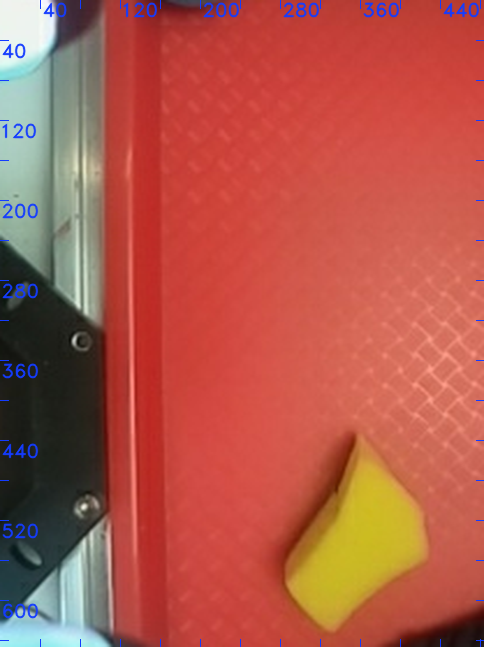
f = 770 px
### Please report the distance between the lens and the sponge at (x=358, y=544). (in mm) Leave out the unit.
264

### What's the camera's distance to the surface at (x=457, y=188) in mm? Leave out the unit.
293

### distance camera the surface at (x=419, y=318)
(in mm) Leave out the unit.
293

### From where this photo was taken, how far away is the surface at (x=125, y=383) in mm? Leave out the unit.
282

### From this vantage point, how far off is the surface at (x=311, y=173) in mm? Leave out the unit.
294

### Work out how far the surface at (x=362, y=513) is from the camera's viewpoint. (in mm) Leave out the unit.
265

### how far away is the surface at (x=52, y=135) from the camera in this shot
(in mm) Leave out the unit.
297

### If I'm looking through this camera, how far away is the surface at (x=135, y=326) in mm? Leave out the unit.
283

